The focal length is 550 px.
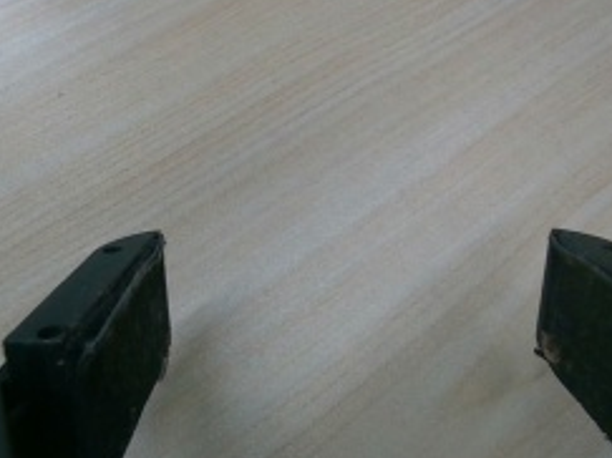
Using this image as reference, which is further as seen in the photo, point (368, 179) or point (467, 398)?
point (368, 179)

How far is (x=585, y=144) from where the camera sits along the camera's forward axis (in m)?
0.139

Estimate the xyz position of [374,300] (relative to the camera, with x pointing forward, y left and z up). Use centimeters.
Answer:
(11.9, -1.5, -1.6)

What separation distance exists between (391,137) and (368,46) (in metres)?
0.032

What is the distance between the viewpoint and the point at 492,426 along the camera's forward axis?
108 mm

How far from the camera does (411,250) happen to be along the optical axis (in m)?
0.125

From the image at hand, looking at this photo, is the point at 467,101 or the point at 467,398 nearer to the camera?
the point at 467,398

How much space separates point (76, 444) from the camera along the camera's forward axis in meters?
0.067

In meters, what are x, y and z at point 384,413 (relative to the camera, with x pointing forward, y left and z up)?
(0.109, -0.016, -0.037)

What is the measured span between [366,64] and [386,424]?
94 millimetres

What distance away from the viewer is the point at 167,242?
125 mm

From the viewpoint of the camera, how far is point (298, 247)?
0.410ft

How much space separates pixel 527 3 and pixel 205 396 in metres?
0.143

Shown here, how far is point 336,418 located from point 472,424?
0.027 meters

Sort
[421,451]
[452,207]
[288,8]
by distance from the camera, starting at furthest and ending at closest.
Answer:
[288,8]
[452,207]
[421,451]

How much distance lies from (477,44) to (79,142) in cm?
11.1

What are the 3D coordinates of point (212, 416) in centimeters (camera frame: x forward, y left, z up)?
(10.8, 1.8, -3.7)

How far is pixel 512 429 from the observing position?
0.353 feet

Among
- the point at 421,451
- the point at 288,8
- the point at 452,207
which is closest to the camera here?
the point at 421,451

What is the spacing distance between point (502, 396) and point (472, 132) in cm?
6.6

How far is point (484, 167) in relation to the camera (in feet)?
0.444

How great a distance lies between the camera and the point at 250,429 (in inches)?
4.22
